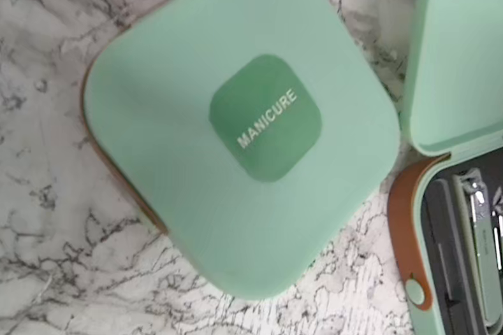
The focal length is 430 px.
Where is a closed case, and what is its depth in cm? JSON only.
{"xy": [240, 123], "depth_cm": 15.6}
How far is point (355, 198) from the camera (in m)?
0.174
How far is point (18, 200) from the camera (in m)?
0.148
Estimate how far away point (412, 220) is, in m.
0.199
